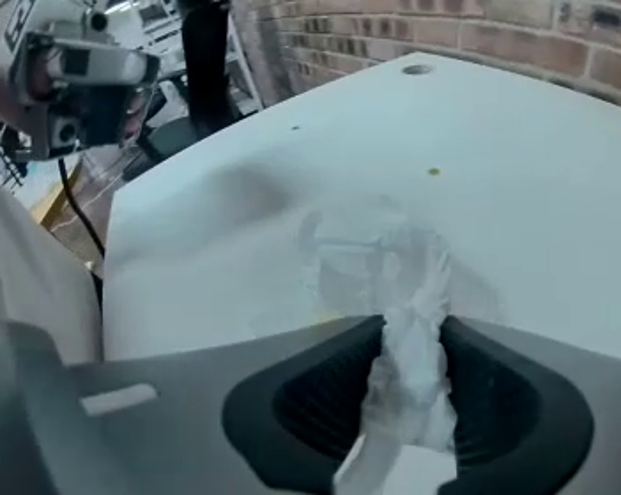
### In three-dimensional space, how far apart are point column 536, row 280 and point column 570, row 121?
23.0 centimetres.

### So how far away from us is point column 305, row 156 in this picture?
28.4 centimetres.

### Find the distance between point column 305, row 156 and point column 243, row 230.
10.5 centimetres.

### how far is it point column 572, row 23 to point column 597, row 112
13.9 centimetres.

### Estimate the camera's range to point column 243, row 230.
24.2 centimetres.

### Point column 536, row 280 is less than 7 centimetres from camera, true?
No.

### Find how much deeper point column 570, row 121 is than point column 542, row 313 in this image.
6.6 centimetres.

